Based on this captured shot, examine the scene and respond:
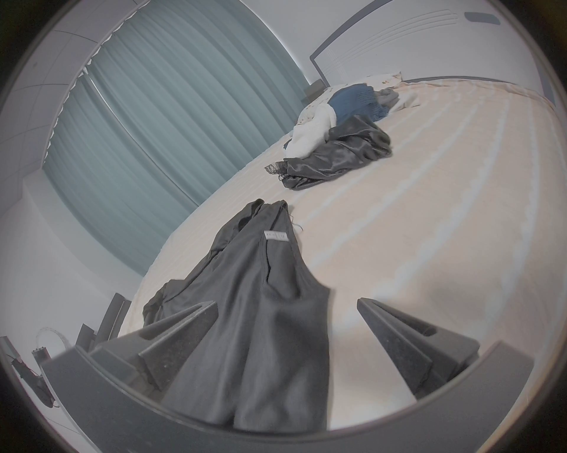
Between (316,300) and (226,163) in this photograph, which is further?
(226,163)

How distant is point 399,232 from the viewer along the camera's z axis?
13.0 cm

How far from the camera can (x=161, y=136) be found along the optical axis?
109.6 centimetres

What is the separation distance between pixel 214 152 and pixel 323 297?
1601 millimetres

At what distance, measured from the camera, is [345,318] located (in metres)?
0.111

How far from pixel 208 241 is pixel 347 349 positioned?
0.445 m

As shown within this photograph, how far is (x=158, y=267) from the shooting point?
71.7cm

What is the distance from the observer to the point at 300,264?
0.578 ft

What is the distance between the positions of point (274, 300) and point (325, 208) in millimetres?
148

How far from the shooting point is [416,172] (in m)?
0.158

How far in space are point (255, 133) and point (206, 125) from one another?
0.475m

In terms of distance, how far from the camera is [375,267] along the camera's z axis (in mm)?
125

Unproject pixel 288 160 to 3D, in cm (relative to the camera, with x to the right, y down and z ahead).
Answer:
(1.1, -14.4, 31.4)

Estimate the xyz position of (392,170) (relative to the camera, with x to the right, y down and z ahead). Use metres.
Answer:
(0.162, -0.083, 0.189)

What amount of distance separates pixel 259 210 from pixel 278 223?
84 millimetres

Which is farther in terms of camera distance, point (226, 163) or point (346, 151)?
point (226, 163)

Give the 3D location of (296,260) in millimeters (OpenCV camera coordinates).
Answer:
(17, 40, 183)

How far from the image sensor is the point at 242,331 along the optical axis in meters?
0.152

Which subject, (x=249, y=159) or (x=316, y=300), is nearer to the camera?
(x=316, y=300)

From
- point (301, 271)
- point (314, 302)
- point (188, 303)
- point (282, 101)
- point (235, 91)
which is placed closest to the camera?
point (314, 302)

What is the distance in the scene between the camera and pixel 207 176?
1.429 m

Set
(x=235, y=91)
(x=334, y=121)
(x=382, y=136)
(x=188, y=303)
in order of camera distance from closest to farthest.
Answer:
(x=382, y=136)
(x=188, y=303)
(x=334, y=121)
(x=235, y=91)

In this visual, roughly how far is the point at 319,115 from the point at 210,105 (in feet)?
4.567
